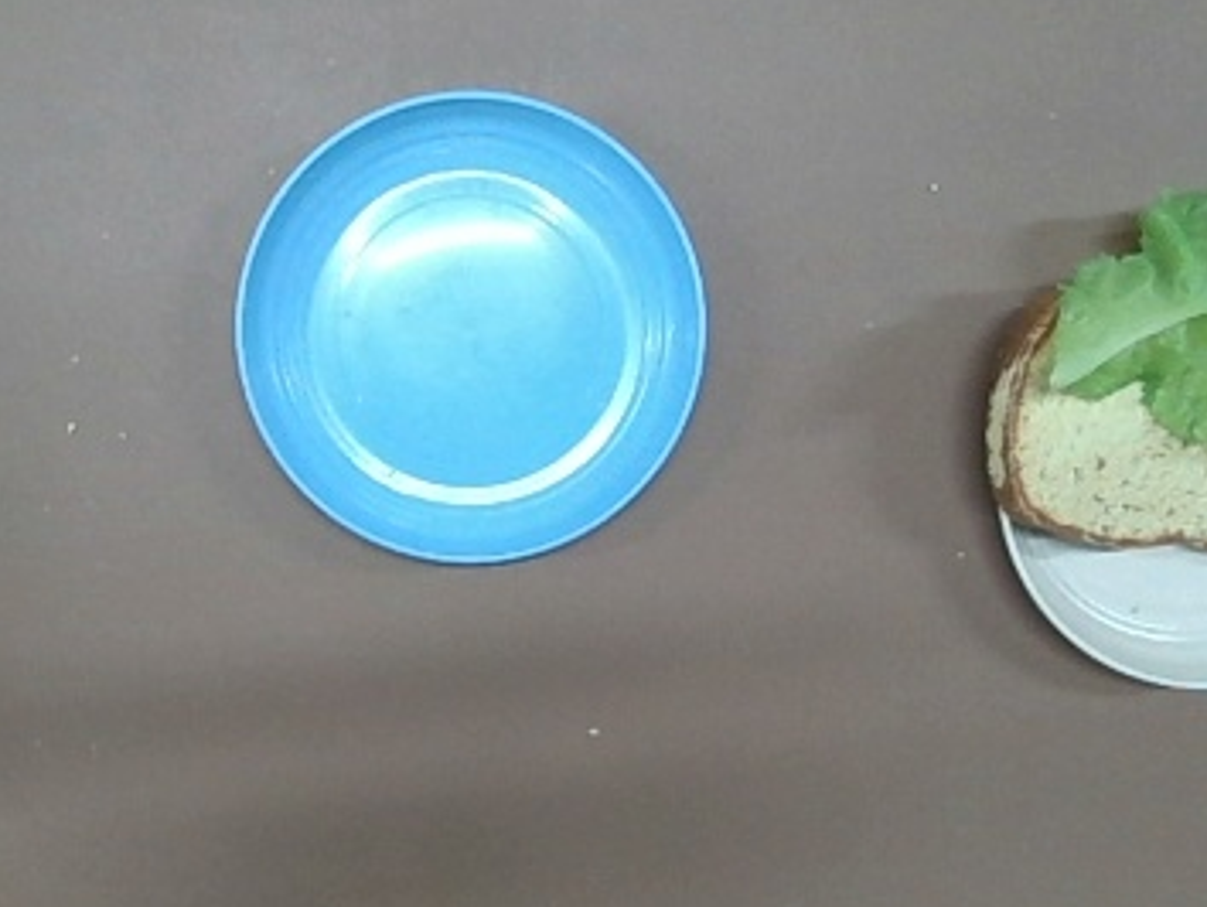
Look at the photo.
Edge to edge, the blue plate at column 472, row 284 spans 20 cm.
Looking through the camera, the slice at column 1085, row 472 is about 56 cm away.
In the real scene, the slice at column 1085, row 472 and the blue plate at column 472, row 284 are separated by 27 cm, point to point.
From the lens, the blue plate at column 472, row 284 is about 57 cm away.
